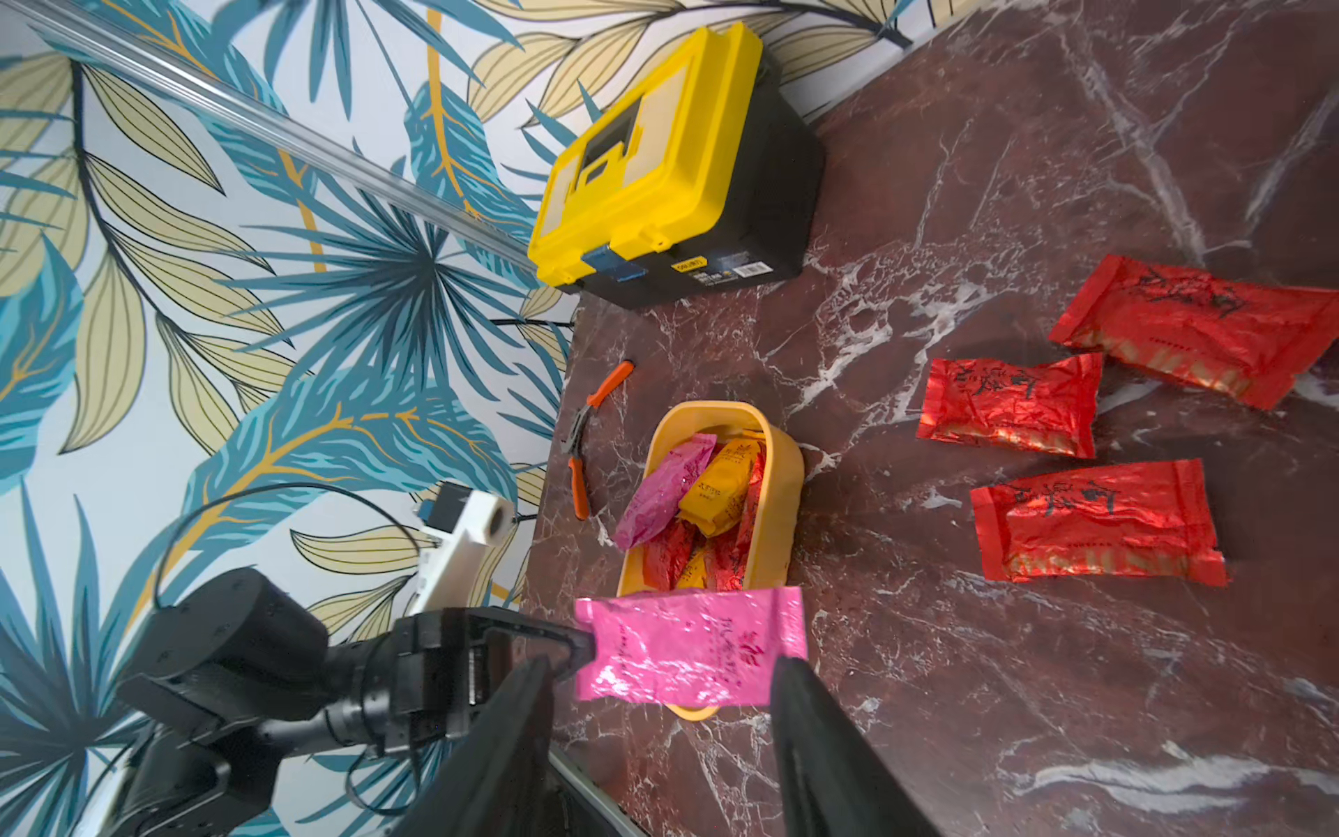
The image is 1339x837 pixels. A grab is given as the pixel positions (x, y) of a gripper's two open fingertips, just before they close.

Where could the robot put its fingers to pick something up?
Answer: [[995, 467], [1018, 355]]

